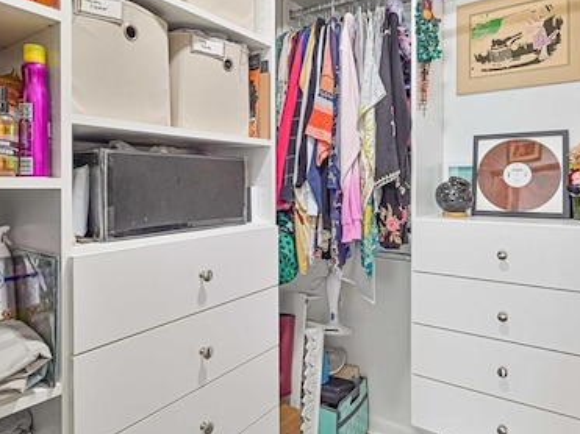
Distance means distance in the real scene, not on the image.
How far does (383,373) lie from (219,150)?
1.39 meters

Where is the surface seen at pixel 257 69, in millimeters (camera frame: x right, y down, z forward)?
(-107, -501, 1381)

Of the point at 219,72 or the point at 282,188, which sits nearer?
the point at 219,72

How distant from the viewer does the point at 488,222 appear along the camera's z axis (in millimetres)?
1360

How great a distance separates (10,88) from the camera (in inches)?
33.0

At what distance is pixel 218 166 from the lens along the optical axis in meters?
1.24

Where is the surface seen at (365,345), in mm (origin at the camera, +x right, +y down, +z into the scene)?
(386, 646, 2116)

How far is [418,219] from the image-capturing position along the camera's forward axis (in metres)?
1.51

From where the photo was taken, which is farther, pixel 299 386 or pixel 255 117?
pixel 299 386

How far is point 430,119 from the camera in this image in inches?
65.0

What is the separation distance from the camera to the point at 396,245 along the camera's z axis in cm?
164

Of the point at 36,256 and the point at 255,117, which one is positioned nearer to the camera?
the point at 36,256

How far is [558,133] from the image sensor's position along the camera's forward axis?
4.89 feet

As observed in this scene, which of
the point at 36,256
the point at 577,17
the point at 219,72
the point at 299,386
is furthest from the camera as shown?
the point at 299,386

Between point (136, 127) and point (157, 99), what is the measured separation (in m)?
0.11

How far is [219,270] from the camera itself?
45.5 inches

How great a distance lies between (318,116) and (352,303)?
1049mm

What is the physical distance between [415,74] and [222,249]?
0.97m

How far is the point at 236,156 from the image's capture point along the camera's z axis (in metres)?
1.36

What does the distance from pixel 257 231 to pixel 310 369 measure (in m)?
0.88

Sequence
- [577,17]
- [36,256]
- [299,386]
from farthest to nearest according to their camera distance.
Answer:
[299,386] → [577,17] → [36,256]

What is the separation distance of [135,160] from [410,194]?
3.28 ft

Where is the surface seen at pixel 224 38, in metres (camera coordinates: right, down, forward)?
(-0.20, -0.55, 1.25)
